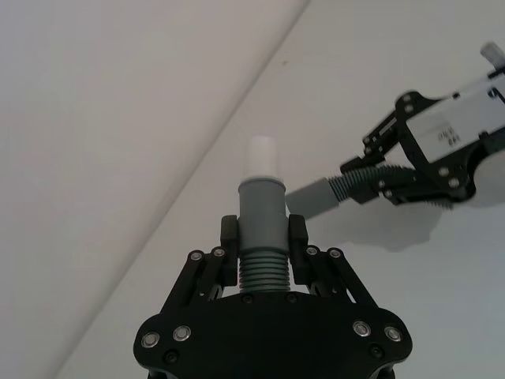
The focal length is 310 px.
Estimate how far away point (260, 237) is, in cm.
14.5
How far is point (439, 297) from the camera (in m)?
0.225
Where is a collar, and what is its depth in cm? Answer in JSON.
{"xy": [262, 207], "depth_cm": 15.1}
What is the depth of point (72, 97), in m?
0.286
